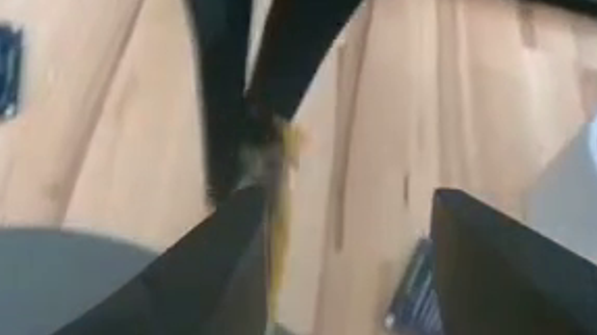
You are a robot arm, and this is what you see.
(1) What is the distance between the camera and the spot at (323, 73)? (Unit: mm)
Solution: Approx. 442 mm
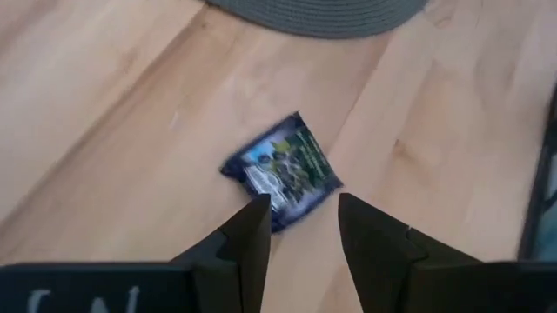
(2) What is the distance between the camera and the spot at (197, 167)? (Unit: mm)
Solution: Approx. 184 mm
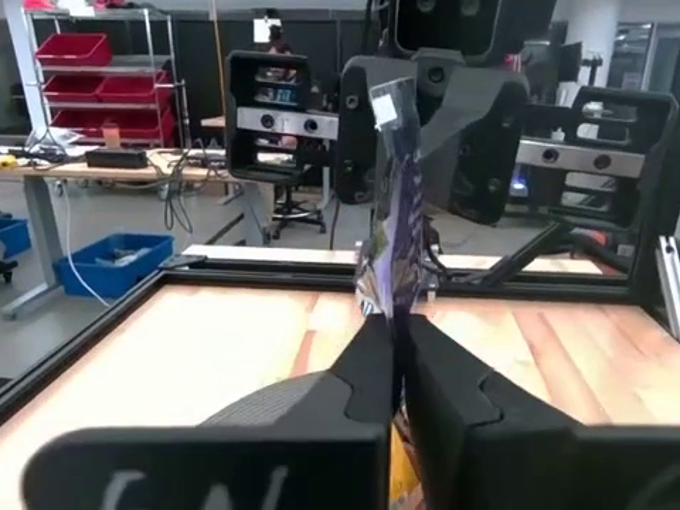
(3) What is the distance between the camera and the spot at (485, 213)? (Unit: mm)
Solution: Approx. 184 mm
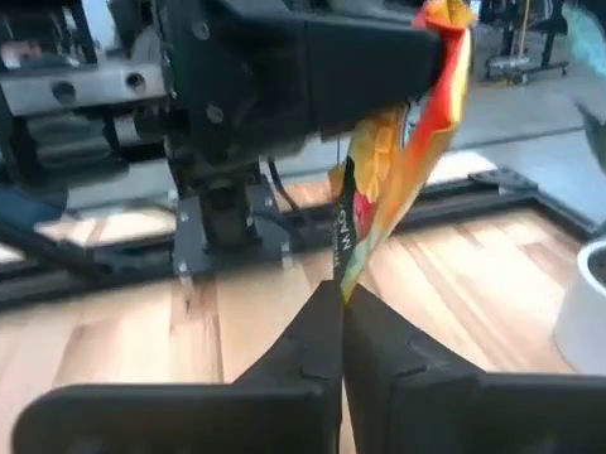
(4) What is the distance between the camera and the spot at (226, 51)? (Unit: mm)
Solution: Approx. 123 mm
